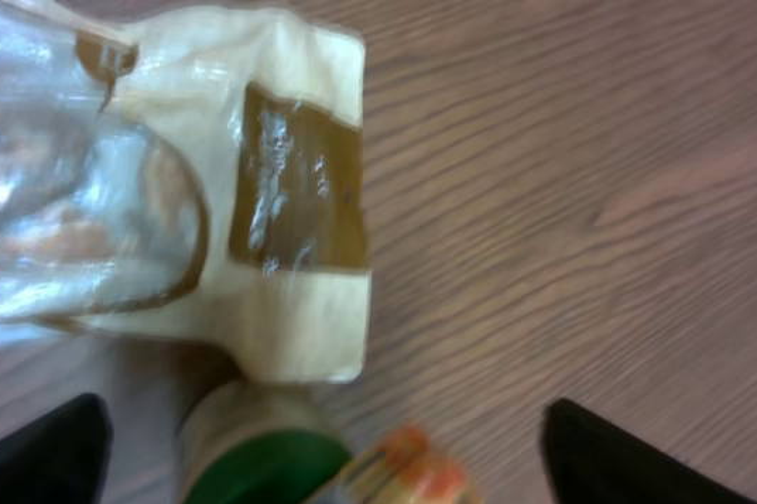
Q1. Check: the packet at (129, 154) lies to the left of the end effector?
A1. yes

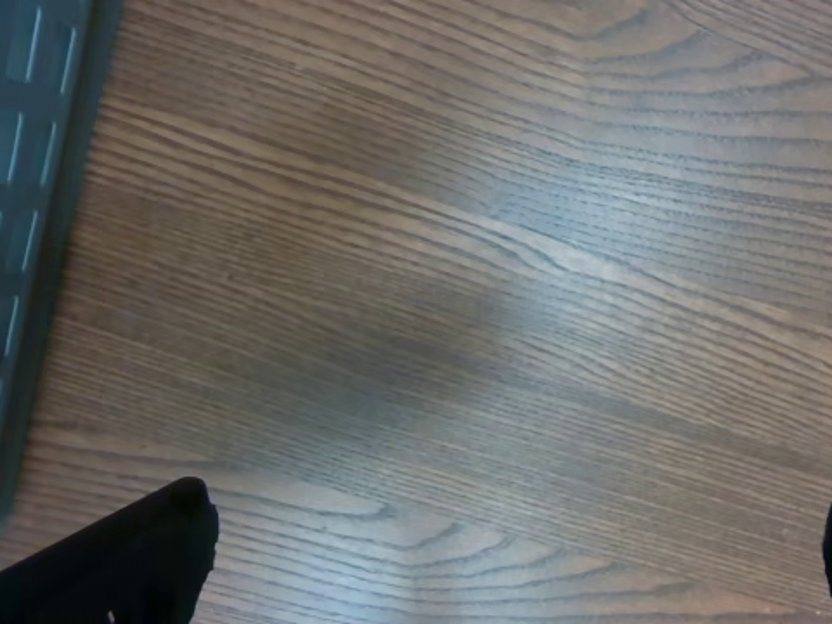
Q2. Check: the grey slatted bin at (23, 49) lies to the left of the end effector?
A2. yes

